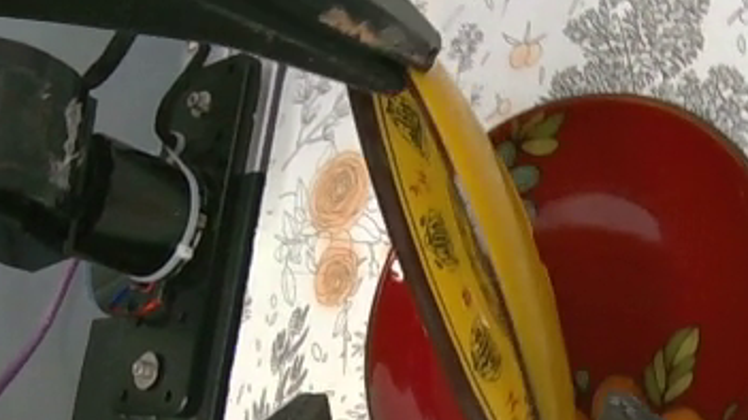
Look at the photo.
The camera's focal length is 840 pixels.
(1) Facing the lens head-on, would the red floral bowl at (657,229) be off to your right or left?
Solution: left
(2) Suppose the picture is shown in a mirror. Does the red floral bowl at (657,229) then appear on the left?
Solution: yes
